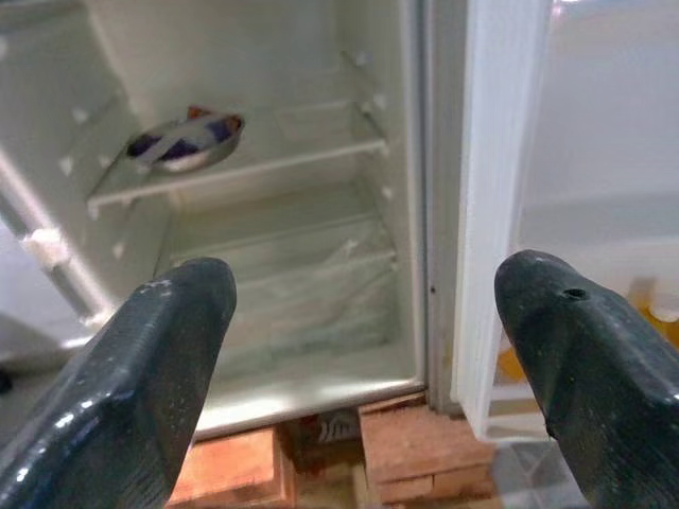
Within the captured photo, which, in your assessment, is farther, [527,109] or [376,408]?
[376,408]

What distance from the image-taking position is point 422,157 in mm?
473

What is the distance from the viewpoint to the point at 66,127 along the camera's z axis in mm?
555

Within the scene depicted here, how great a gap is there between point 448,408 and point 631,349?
0.73 m

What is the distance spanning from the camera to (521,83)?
31.4cm

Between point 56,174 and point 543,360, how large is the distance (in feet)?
1.92

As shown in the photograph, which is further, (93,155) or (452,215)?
(93,155)

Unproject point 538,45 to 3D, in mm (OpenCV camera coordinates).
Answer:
(139, -146, 299)

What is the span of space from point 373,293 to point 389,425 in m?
0.23

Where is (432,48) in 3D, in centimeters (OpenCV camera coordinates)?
(8.6, -18.8, 39.2)

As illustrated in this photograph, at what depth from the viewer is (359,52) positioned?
0.56 m

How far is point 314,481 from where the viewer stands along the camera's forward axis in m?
0.89

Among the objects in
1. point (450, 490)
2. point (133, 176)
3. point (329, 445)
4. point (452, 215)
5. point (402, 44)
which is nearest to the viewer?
point (402, 44)

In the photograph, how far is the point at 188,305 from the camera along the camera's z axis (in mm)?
75

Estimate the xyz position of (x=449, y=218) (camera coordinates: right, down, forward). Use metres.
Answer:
(0.124, -0.041, 0.484)

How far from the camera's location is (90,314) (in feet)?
1.85

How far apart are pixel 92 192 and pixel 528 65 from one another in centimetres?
53.8

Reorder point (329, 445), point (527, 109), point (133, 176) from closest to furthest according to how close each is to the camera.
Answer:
point (527, 109) → point (133, 176) → point (329, 445)

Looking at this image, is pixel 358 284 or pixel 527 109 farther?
pixel 358 284

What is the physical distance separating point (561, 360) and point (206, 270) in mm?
69

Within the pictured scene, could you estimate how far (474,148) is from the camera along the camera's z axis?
0.37 metres

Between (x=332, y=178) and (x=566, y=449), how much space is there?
0.81 metres

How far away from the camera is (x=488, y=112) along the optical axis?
1.122 ft
